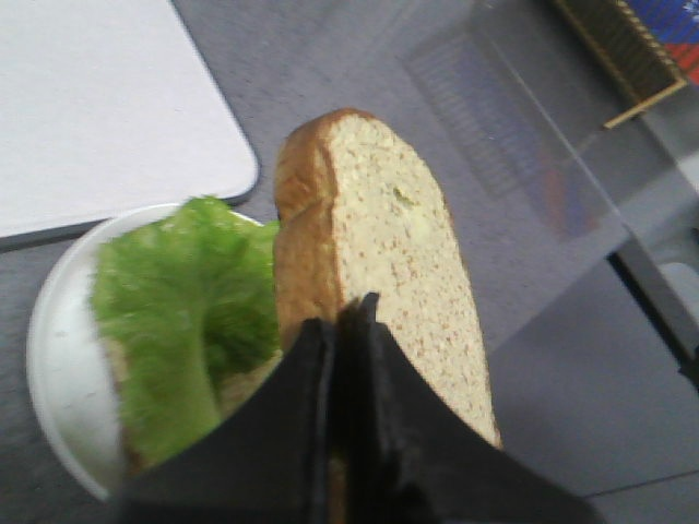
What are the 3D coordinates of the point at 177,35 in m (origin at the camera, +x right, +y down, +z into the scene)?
(-0.144, -0.168, 0.448)

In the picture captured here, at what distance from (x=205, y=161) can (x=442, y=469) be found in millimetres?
357

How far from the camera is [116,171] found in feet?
1.116

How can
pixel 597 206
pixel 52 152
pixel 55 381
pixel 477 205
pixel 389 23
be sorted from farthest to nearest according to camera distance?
pixel 597 206, pixel 389 23, pixel 477 205, pixel 52 152, pixel 55 381

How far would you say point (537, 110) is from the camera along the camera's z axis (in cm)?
94.1

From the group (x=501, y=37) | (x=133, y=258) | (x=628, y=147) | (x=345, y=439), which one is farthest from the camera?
(x=628, y=147)

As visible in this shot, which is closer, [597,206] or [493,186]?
[493,186]

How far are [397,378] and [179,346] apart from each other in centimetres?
20.1

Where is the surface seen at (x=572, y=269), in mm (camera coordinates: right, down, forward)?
(286, 40, 691)

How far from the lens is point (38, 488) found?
0.236 m

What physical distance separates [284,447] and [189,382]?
20.9 centimetres

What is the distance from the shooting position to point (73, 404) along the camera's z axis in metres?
0.260

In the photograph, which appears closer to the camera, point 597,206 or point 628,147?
point 597,206

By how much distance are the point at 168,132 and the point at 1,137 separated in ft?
0.346

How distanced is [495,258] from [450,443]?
1.750ft

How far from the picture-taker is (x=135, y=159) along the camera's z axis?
0.354 m

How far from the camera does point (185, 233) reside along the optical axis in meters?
0.305

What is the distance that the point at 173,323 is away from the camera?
275 mm

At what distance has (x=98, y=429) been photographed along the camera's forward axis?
0.853ft

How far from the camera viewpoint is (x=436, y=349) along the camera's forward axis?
0.158m

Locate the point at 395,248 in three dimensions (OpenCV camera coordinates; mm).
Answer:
(13, 3, 154)

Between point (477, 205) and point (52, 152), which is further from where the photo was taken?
point (477, 205)

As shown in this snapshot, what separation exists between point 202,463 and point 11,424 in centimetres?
23.2
